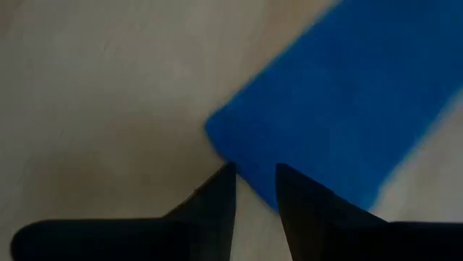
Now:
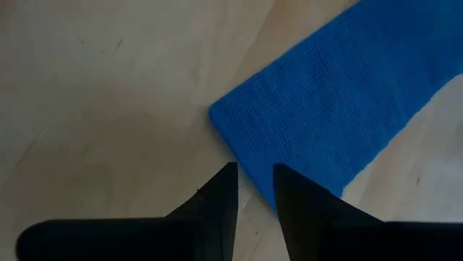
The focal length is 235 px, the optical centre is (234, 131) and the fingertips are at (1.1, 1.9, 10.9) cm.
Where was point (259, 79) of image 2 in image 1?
[263, 78]
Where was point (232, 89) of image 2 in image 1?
[233, 95]
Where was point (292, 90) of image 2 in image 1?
[300, 85]
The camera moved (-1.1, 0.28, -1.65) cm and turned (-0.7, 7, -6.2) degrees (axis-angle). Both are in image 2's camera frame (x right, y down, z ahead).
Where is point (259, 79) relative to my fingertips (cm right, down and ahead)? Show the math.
Match in image 1: (263, 78)
Lens distortion: small
Without the rotation = (263, 78) rotated by (0.7, -7, 6.2) degrees = (240, 77)
Disparity in x = 240 - 259 = -19 px
Pixels from centre = 240 - 234 = 6 px
Depth = (focal length * move right - pixels from centre * move ahead) / disparity = (235 * (-1.1) - 6 * (-1.65)) / (-19) = (-258.5 - (-9.9)) / (-19) = -248.6 / (-19) = 13.1 cm
Right of the camera = (x - centre x) * depth / focal length = (259 - 234) * 13.1 / 235 = 1.4 cm
Down from the camera = (y - centre y) * depth / focal length = (79 - 131) * 13.1 / 235 = -2.9 cm
From the fingertips = (right, down, depth) - fingertips = (1.4, -2.9, 13.1) - (1.1, 1.9, 10.9) = (0.3, -4.8, 2.2) cm
Would the fingertips close on that exact spot? no
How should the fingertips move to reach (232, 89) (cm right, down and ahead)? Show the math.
Match in image 1: (233, 95)
Lens distortion: small
Without the rotation = (233, 95) rotated by (0.7, -7, 6.2) degrees = (208, 90)
Disparity in x = 208 - 232 = -24 px
Pixels from centre = 208 - 234 = -26 px
Depth = (focal length * move right - pixels from centre * move ahead) / disparity = (235 * (-1.1) - (-26) * (-1.65)) / (-24) = (-258.5 - 42.9) / (-24) = -301.4 / (-24) = 12.6 cm
Right of the camera = (x - centre x) * depth / focal length = (232 - 234) * 12.6 / 235 = -0.1 cm
Down from the camera = (y - centre y) * depth / focal length = (89 - 131) * 12.6 / 235 = -2.3 cm
From the fingertips = (right, down, depth) - fingertips = (-0.1, -2.3, 12.6) - (1.1, 1.9, 10.9) = (-1.2, -4.2, 1.7) cm
Would the fingertips close on that exact spot? no
